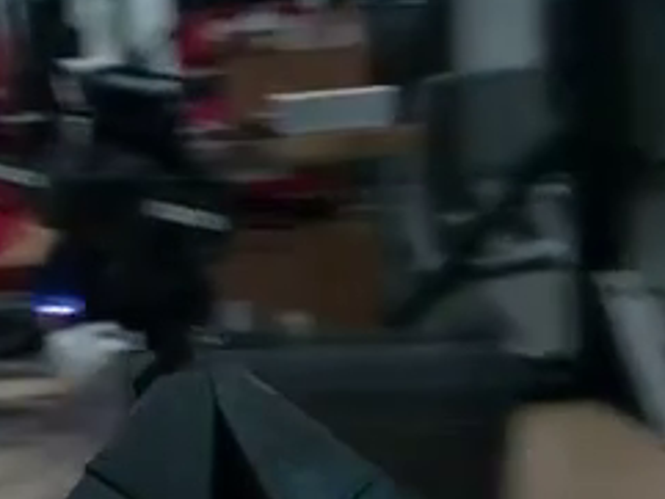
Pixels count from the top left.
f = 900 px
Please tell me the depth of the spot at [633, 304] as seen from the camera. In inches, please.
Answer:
32.8 in
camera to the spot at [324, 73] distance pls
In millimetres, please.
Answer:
2649 mm
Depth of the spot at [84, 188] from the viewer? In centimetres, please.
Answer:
57.0 cm
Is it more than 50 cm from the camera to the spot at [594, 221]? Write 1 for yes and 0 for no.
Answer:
1
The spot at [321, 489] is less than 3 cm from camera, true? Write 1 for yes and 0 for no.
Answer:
0
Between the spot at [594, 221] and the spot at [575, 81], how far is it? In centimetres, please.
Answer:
12.2 cm
